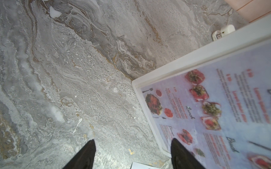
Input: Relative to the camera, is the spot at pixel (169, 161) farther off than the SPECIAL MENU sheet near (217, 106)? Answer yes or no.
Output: yes
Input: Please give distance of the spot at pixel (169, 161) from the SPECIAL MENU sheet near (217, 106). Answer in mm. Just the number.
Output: 195
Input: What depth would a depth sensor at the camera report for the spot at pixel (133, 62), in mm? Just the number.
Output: 224
